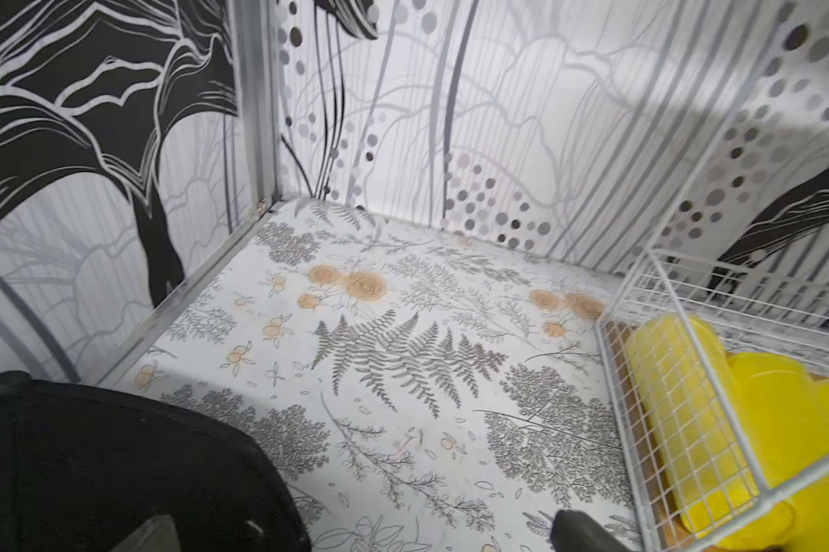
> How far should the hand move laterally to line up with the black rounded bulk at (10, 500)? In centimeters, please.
left 10.9 centimeters
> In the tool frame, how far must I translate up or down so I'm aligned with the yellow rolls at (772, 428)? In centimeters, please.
down 8.1 centimeters
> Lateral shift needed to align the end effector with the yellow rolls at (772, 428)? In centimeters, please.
right 25.1 centimeters
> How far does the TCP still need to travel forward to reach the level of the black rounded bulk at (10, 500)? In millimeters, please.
roughly 21 millimeters
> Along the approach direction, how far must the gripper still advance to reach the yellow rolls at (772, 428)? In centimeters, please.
roughly 11.9 centimeters
